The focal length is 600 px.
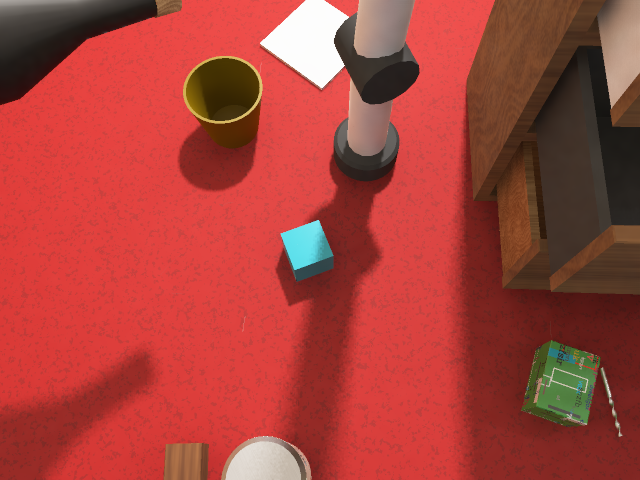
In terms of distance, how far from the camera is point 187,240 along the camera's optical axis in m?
0.657

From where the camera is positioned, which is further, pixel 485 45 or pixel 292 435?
pixel 485 45

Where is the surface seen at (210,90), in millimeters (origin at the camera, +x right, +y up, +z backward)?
(-124, 169, -679)

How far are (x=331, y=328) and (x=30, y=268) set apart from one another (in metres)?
0.331

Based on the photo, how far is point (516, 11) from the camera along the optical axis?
52.1cm

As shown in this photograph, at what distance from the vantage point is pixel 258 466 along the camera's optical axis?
46.1 cm

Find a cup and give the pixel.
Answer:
(225, 99)

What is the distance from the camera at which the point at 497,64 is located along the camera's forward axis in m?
0.580

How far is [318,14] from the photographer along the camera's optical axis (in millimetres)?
754

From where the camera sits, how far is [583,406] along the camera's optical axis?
1.789 feet

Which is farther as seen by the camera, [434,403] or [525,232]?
[434,403]

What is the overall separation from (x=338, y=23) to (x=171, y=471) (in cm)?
54.4

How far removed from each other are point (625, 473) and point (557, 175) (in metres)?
0.304

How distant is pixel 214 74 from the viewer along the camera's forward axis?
26.18 inches

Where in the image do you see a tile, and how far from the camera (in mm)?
(309, 42), 739 mm

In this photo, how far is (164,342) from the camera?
0.618m

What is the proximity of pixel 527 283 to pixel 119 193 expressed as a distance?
1.477ft

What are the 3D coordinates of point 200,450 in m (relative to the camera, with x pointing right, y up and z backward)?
(-0.109, -0.192, -0.548)
